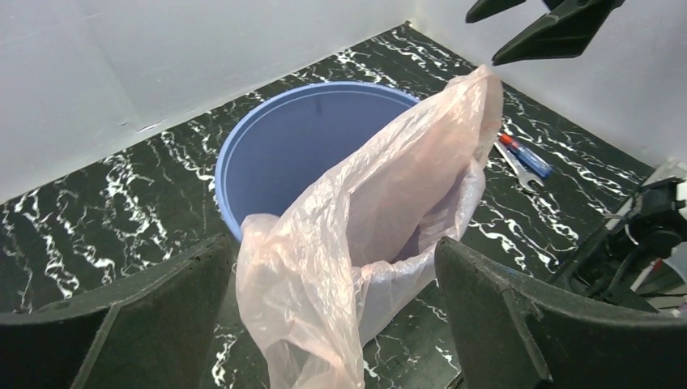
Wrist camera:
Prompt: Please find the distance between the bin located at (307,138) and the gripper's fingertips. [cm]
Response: 30.4 cm.

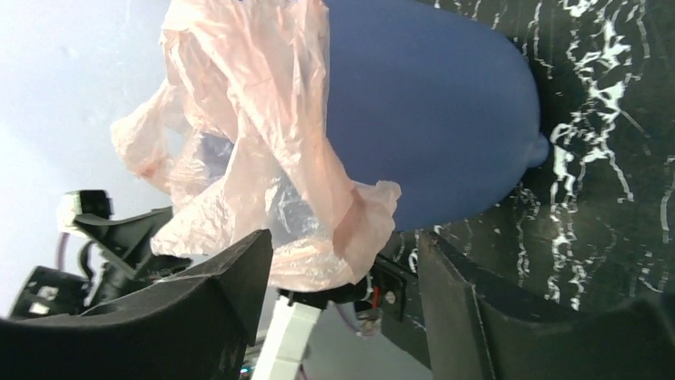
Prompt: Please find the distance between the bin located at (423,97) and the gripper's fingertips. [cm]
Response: 15.7 cm.

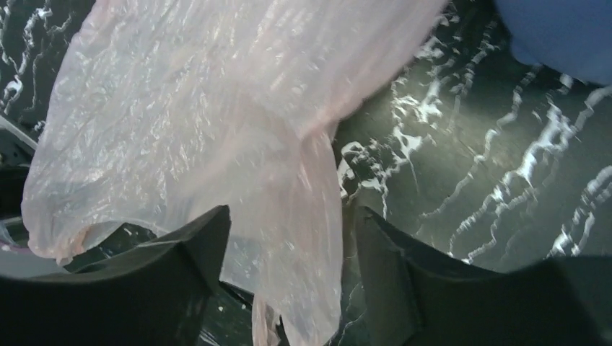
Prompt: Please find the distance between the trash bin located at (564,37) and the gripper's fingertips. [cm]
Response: 20.8 cm.

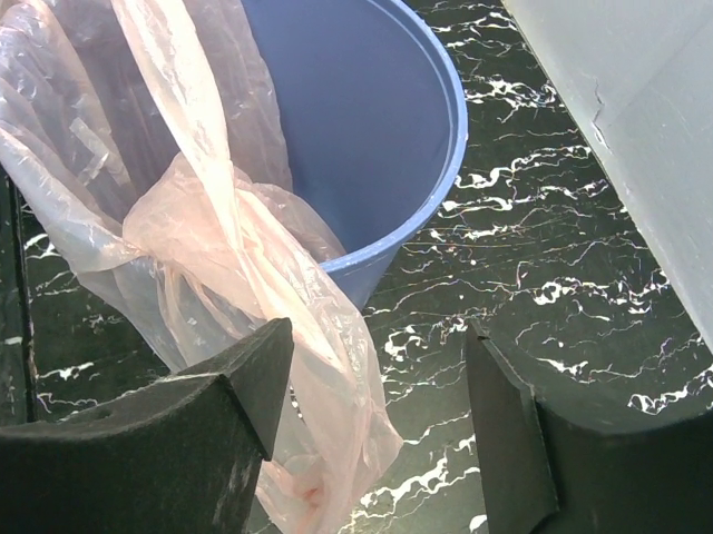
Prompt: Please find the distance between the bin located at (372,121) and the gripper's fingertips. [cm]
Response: 26.7 cm.

